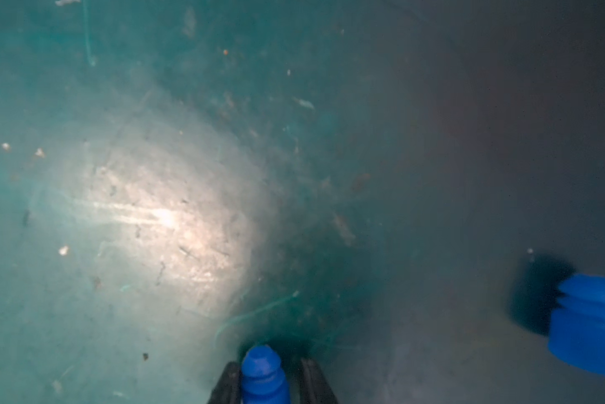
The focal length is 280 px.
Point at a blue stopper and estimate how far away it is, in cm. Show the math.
Location: (265, 387)
Opposite edges: (242, 393), (288, 387)
Apparent size = √((288 - 242)² + (393 - 387)²) = 46 px
Actual size ≈ 1.4 cm
Distance from the camera = focal length × actual size / apparent size = 280 × 1.4 / 46 = 8.5 cm
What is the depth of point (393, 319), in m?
0.089
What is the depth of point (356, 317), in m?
0.090
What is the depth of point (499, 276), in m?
0.083
